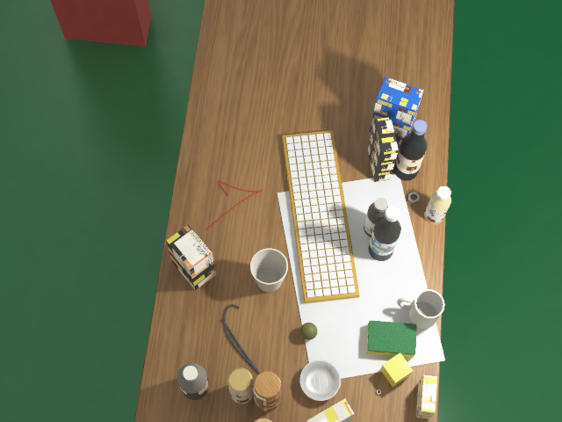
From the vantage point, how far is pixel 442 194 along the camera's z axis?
202.7 cm

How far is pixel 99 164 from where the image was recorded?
323.3 centimetres

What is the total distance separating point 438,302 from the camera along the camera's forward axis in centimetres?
201.9

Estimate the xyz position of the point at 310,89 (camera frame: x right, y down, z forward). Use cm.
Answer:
(7.5, -31.2, 229.0)

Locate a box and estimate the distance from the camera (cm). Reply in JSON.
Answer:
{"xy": [191, 257], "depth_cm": 195.4}

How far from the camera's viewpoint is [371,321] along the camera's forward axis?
2.021 meters

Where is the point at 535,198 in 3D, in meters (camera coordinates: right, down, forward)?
(0.910, -0.046, 3.197)

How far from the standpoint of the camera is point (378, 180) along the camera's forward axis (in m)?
2.184

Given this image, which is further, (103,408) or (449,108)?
(103,408)

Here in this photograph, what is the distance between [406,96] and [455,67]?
1.403 meters

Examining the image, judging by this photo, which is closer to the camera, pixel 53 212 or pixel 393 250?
pixel 393 250

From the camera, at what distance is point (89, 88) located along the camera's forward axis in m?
3.353

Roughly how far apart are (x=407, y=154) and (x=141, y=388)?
80.5cm

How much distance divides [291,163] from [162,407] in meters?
0.657

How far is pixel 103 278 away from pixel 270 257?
1183 millimetres

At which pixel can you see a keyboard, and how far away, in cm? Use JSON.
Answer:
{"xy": [320, 217], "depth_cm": 213.7}

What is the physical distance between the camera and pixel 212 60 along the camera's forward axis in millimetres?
2320

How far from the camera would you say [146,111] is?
3.318 m

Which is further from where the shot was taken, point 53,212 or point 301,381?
point 53,212
